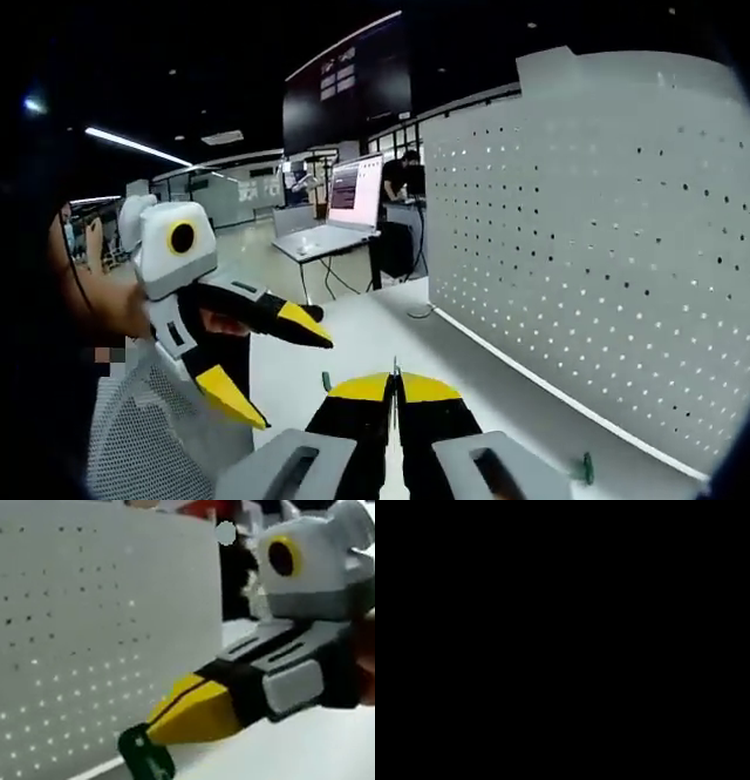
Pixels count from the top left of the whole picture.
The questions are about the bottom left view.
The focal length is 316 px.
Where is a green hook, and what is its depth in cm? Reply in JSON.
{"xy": [147, 759], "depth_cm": 17.1}
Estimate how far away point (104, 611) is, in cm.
40.4
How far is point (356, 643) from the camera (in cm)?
15.9
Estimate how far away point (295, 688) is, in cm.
15.1
